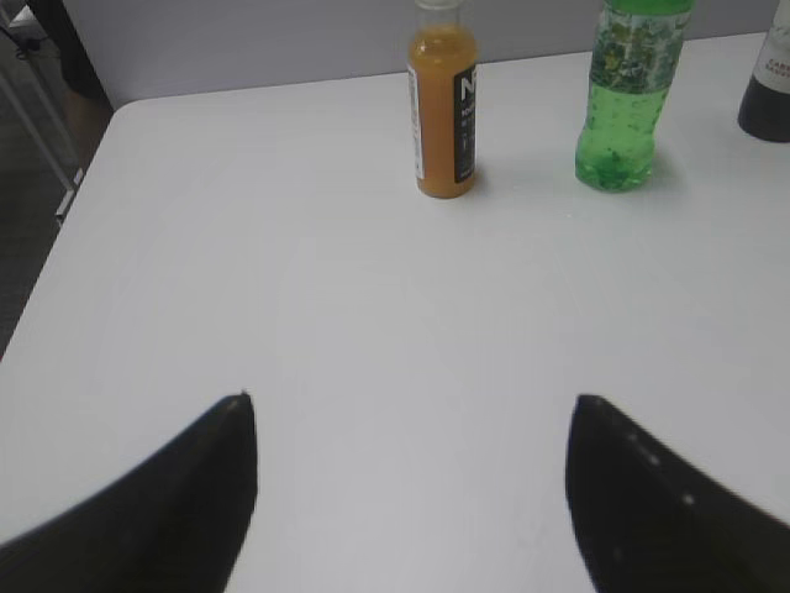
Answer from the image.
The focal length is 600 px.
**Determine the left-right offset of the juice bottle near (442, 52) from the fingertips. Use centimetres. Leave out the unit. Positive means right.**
2.5

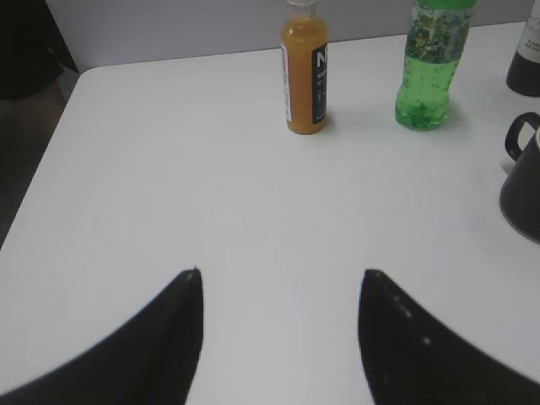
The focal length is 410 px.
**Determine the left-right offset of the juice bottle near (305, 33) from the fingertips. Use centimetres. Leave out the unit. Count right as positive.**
2.7

